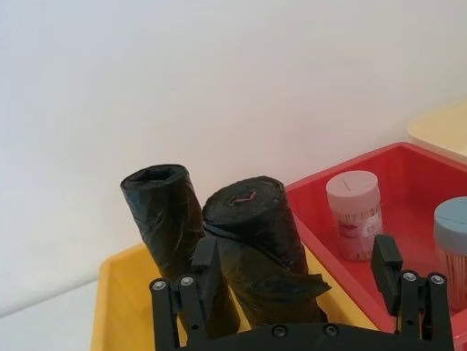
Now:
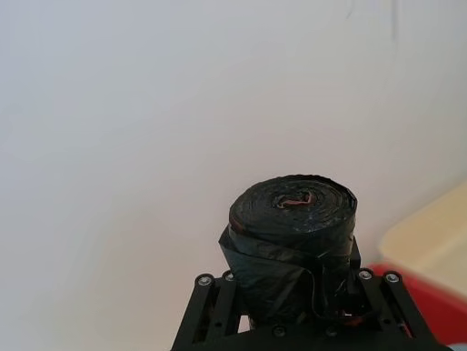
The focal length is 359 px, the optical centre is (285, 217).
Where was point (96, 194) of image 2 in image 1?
[132, 29]
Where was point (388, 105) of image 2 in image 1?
out of view
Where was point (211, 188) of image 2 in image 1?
[245, 45]
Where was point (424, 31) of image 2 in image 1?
out of view
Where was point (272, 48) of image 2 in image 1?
out of view
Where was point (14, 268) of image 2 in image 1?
[56, 91]
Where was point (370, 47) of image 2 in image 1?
out of view
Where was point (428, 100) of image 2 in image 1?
out of view
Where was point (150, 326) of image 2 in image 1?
hidden
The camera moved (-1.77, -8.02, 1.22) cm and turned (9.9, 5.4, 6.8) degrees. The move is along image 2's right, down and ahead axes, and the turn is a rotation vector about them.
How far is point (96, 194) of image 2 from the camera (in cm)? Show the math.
Match in image 1: (132, 29)
Lens distortion: small
Corrected for the turn = (132, 29) rotated by (-9.9, -5.4, -6.8) degrees = (85, 116)
Shift in y = 116 - 194 = -78 px
Pixels from centre = 116 - 217 = -101 px
Depth = (focal length * move down - pixels from centre * move ahead) / shift = (359 * (-8.02) - (-101) * 1.22) / (-78) = (-2879.18 - (-123.22)) / (-78) = -2755.96 / (-78) = 35.3 cm
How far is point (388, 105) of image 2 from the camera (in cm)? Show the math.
Match in image 1: out of view, so can't triangulate
Depth: about 50.8 cm
